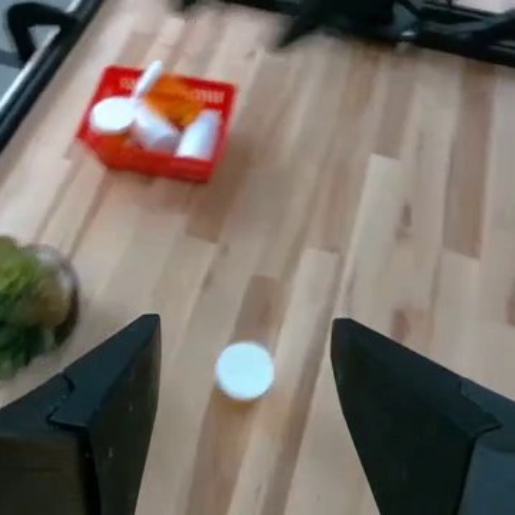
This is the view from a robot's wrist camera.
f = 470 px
<question>Which half of the picture would contain the part of the basket at (155, 122), left or right, after a flip that keeps the top and bottom edges where they are?</question>
<answer>right</answer>
<question>Swinging the camera right or left: which one points it more away from the basket at (155, 122)?</question>
<answer>right</answer>
